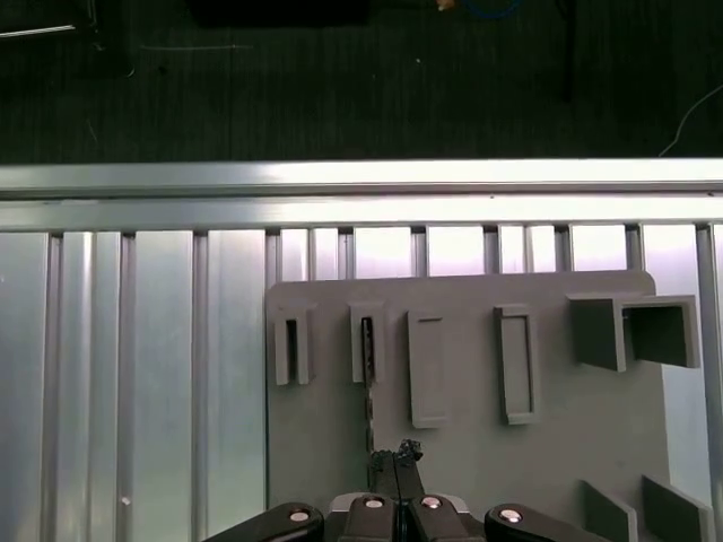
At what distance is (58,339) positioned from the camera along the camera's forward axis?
9.41 inches

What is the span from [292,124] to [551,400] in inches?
39.82

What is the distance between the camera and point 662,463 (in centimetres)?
23.1

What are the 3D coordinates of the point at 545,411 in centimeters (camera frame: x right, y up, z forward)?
(9.7, -7.0, 23.2)

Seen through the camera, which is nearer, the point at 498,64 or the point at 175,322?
the point at 175,322

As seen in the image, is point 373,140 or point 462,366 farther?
point 373,140

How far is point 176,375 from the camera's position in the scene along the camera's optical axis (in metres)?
0.24

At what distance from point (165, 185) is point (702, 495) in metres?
0.34

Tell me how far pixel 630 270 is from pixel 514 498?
13.6 centimetres

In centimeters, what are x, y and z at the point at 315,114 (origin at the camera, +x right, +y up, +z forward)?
(-10.9, 40.3, 110.5)

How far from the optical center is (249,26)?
1.12 meters

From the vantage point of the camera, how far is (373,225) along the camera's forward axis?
0.812ft

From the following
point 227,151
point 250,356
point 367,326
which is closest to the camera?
point 367,326

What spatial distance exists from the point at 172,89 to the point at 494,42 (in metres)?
0.82

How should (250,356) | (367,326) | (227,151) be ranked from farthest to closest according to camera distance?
1. (227,151)
2. (250,356)
3. (367,326)

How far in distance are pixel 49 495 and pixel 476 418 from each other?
22.9 cm

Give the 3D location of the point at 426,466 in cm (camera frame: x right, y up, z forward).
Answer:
(3.4, -9.8, 23.0)

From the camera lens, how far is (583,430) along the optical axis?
0.23 metres

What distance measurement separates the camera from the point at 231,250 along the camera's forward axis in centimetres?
24.3

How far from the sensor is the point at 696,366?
0.645ft

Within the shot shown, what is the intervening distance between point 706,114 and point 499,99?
53.5 centimetres

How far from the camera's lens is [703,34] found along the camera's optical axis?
3.762 feet

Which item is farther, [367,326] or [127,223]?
[127,223]
